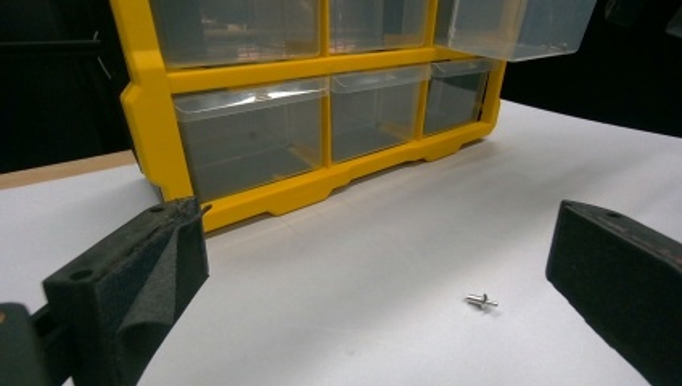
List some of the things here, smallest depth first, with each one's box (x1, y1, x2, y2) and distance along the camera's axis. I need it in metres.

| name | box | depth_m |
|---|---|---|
| clear plastic drawer | [151, 0, 320, 68] | 0.209 |
| small silver screw | [465, 294, 499, 310] | 0.212 |
| yellow drawer cabinet | [111, 0, 505, 230] | 0.239 |
| clear plastic drawer | [174, 79, 328, 201] | 0.255 |
| clear plastic drawer | [330, 0, 428, 53] | 0.279 |
| clear plastic drawer | [436, 0, 597, 61] | 0.286 |
| clear plastic drawer | [330, 64, 428, 162] | 0.331 |
| clear plastic drawer | [423, 60, 499, 135] | 0.401 |

